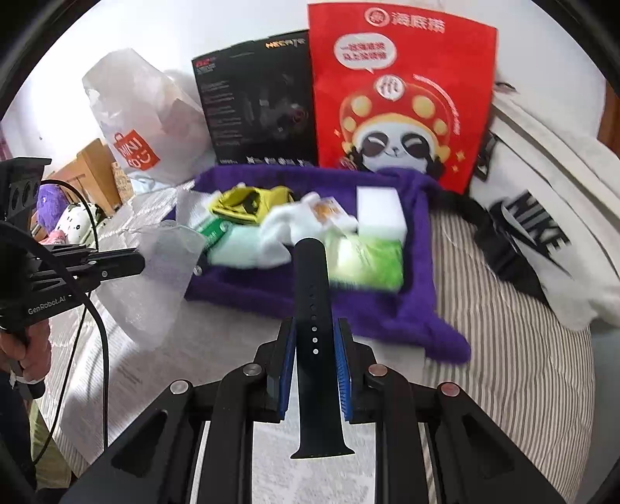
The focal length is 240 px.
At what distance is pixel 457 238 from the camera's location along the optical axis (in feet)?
0.876

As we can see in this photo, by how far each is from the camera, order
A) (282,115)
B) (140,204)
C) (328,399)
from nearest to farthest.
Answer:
(328,399)
(282,115)
(140,204)

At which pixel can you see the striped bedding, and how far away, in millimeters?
[503, 368], 159 millimeters

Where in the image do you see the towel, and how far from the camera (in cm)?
(387, 309), 20.6 cm

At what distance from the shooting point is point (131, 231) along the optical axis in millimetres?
330

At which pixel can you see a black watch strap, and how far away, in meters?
(312, 295), 0.131 meters

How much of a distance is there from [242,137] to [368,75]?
0.757 feet

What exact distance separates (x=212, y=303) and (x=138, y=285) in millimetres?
87

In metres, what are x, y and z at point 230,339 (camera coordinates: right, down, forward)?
(-0.079, 0.070, 0.204)

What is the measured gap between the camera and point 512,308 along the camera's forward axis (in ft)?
0.649

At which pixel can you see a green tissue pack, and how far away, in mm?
(367, 263), 209 mm

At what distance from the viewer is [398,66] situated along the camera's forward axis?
195mm

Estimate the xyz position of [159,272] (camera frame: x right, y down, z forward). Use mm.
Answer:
(-122, 7, 159)

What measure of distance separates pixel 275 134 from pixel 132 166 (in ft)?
1.002

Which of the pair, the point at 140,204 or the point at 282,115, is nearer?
the point at 282,115

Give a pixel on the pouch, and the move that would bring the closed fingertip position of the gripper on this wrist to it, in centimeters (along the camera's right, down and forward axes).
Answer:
(154, 279), offset (-12.7, -2.4, 2.7)

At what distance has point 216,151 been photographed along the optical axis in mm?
389

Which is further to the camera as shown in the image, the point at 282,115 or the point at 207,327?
the point at 282,115

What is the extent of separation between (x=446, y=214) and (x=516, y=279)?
13.5cm

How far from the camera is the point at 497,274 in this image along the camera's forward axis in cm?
22.5

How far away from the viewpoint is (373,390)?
0.234ft

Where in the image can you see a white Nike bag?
[543,233]

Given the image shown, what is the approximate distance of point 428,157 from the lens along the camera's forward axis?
0.268m
